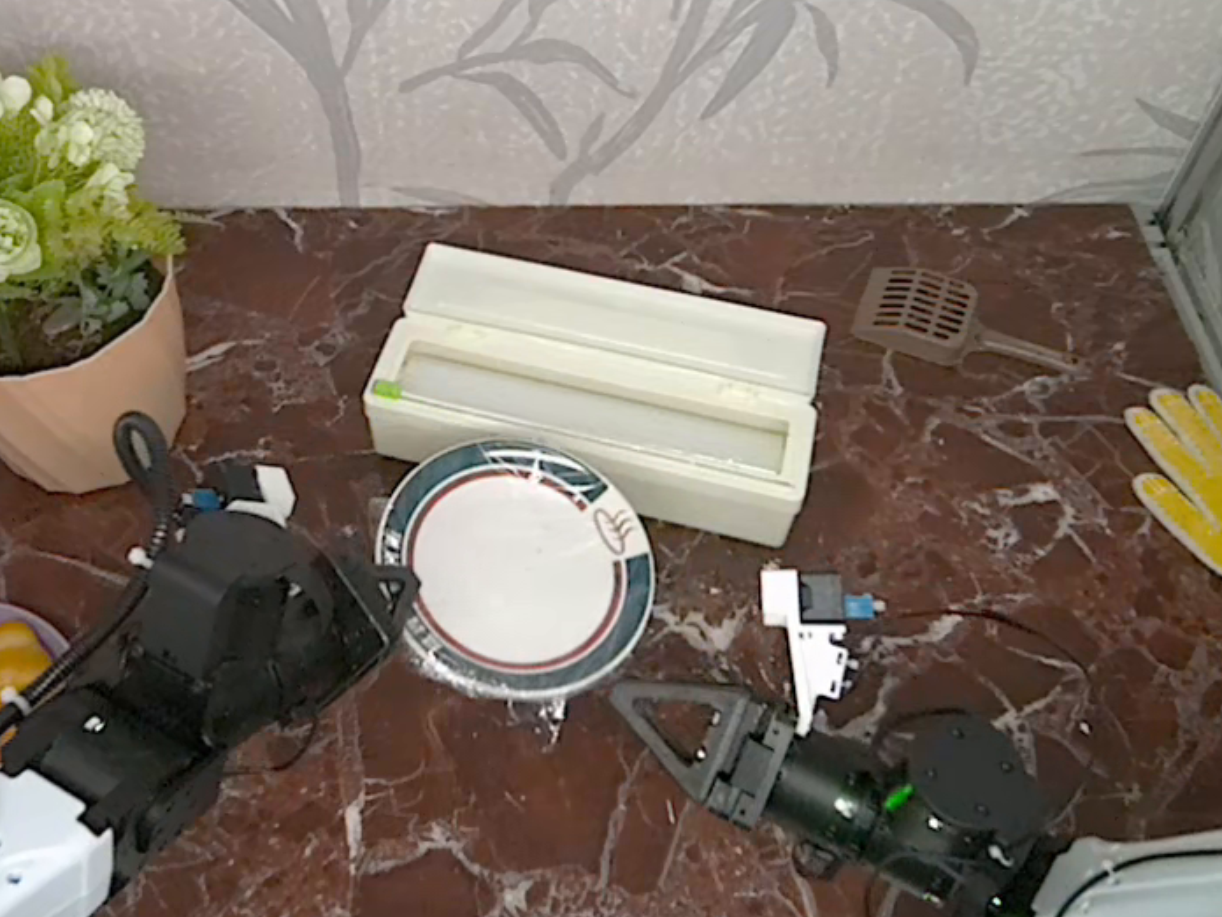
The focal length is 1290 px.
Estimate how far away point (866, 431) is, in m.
1.082
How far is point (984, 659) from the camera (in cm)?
94.9
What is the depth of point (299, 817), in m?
0.879
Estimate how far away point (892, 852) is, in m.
0.659
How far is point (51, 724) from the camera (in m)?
0.590
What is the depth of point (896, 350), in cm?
113.1
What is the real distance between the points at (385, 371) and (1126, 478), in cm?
60.6
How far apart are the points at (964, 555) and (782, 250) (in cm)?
34.0
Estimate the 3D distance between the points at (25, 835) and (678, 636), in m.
0.530
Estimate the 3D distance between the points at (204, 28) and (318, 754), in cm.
61.1
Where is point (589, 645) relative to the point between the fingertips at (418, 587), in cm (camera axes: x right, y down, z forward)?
10.7, 3.6, -0.2
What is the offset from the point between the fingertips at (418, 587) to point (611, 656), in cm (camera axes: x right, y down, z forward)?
12.1, 4.0, -1.2
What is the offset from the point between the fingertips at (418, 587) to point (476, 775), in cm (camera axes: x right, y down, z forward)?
3.4, 14.7, 8.2
